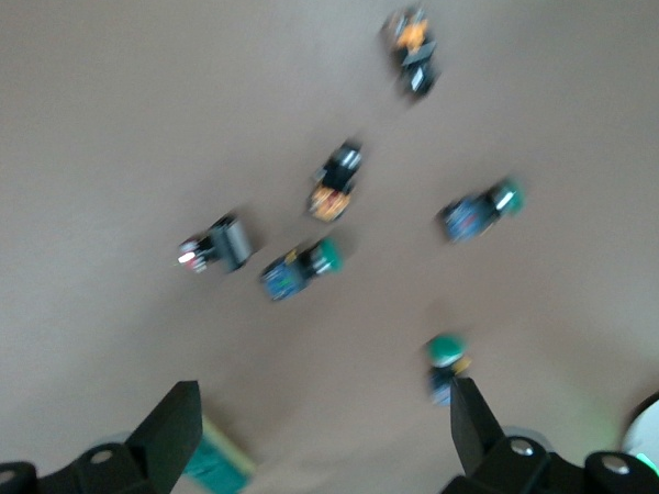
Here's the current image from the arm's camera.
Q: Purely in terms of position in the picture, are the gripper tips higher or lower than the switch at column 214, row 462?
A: higher
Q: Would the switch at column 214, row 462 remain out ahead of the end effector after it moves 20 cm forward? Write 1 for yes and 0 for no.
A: 1
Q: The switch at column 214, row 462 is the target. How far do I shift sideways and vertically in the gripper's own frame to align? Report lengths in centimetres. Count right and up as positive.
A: -14.8, -24.4
